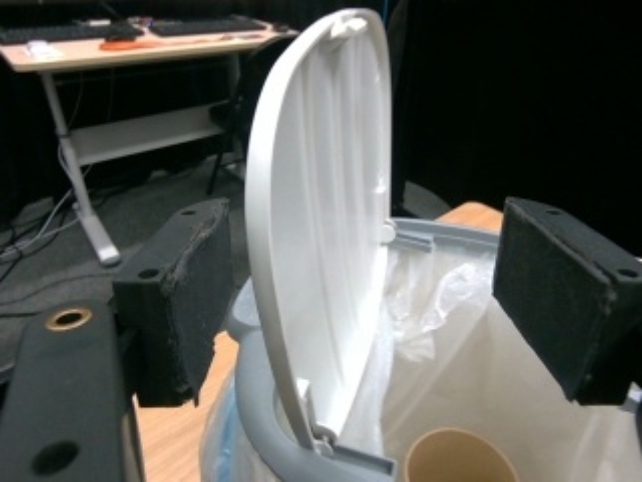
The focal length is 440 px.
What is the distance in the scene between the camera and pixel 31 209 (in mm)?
1948

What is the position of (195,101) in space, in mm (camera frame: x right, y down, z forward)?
(-579, -646, 2034)

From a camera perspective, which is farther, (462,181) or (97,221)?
(97,221)

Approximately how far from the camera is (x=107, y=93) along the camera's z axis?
6.049ft

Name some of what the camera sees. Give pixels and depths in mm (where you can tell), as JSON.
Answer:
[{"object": "clear bag", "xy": [452, 332]}, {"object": "brown paper cup", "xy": [460, 460]}, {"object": "lid", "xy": [328, 201]}, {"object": "desk", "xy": [109, 51], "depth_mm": 1289}]

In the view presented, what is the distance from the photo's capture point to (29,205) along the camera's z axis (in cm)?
195.9

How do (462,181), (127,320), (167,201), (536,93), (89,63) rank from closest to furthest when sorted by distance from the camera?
(127,320) < (536,93) < (89,63) < (462,181) < (167,201)

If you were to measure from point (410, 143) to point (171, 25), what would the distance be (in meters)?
0.987

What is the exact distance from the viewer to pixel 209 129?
1.955m

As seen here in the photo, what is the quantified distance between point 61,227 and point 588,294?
83.53 inches

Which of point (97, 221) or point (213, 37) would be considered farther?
point (97, 221)

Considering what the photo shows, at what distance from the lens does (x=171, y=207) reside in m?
2.030

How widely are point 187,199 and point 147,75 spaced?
0.569 metres

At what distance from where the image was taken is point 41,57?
3.936 ft

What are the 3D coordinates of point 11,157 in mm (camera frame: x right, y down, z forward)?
(-1253, -337, 1791)

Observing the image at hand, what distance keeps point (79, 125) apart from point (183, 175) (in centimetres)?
55.9

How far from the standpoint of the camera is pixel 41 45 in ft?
4.222

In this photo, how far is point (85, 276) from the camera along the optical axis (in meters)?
1.631
